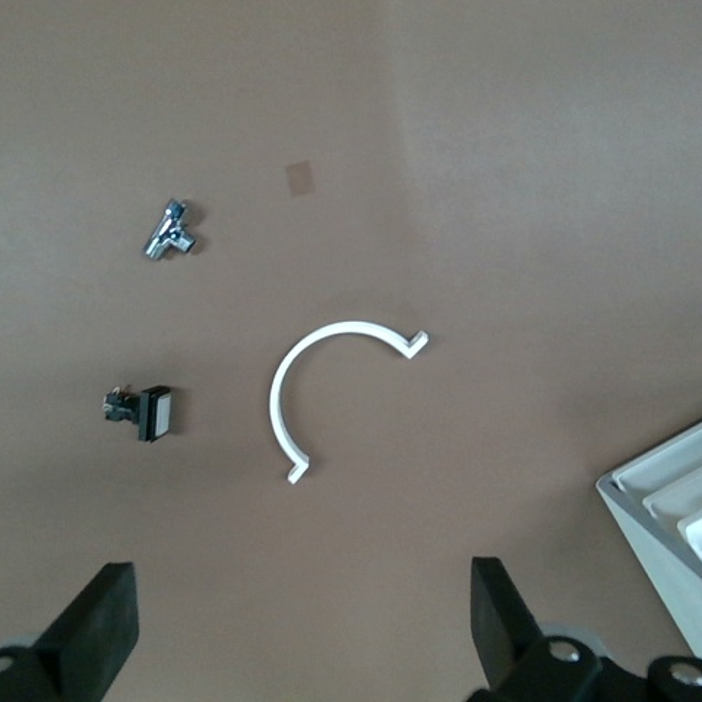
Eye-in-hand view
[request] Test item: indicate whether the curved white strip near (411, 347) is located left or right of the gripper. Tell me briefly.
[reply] right
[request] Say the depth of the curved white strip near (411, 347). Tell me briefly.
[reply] It's roughly 54.7 cm from the lens.
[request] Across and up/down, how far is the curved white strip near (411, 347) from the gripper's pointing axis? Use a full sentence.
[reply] Move the gripper 7.6 cm to the right and 3.8 cm up.
